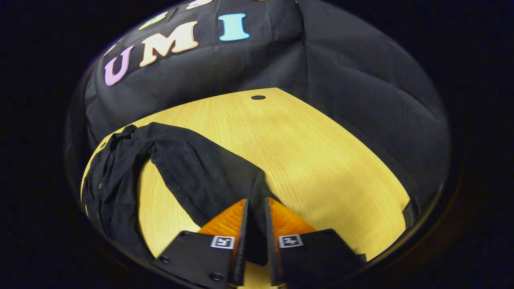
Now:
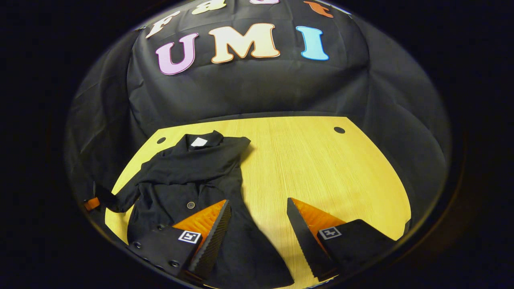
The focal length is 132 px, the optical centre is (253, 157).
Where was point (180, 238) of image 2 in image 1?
on the gripper
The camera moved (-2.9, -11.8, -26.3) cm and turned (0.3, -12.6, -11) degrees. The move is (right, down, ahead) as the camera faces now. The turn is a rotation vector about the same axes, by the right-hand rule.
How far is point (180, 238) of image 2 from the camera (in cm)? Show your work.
Match in image 1: it moves with the camera, so can't triangulate
Estimated depth: about 6.0 cm
